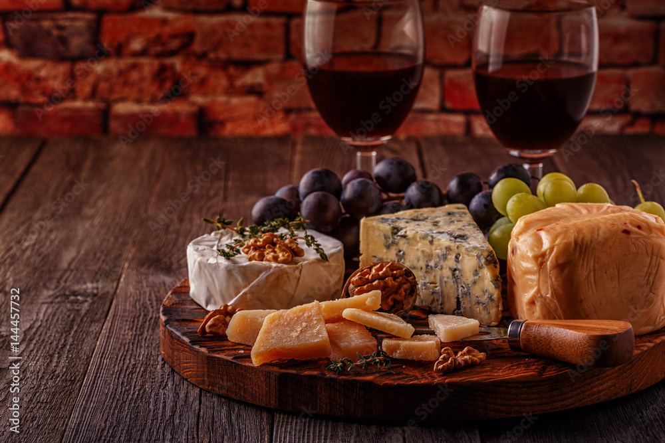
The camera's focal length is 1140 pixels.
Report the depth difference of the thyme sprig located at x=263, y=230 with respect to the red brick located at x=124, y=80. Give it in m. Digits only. -0.462
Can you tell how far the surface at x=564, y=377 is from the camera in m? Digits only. 0.667
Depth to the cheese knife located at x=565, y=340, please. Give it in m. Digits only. 0.671
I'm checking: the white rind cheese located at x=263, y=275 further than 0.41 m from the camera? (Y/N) Y.
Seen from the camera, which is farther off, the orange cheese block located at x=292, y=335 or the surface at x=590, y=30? surface at x=590, y=30
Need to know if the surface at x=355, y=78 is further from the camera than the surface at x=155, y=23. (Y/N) N.
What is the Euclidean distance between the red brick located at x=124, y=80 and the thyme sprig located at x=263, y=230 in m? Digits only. 0.522
